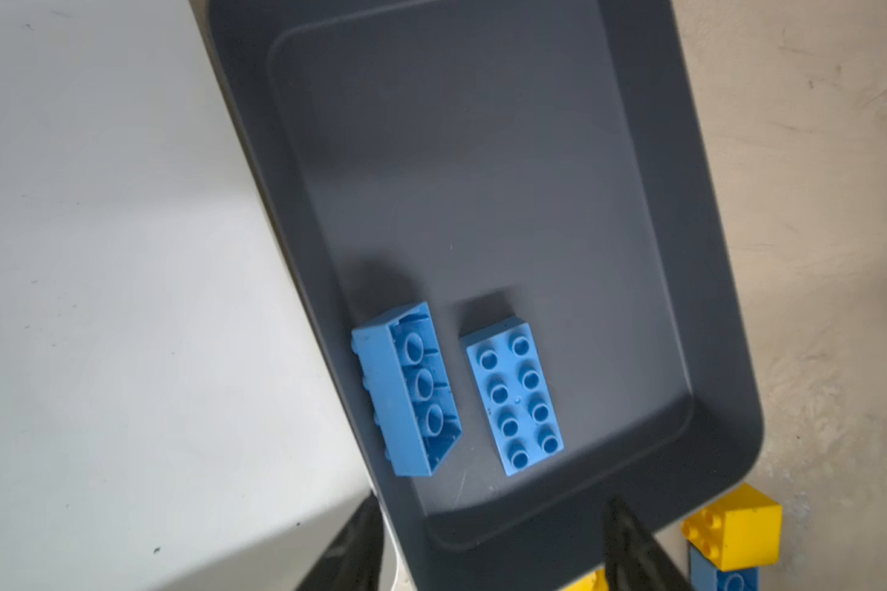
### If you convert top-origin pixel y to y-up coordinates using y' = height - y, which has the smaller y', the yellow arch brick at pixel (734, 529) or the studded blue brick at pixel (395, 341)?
the yellow arch brick

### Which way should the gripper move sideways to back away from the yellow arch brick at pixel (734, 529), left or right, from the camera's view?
left

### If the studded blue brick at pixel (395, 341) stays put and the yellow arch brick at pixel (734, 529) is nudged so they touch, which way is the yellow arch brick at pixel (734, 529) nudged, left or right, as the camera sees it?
left

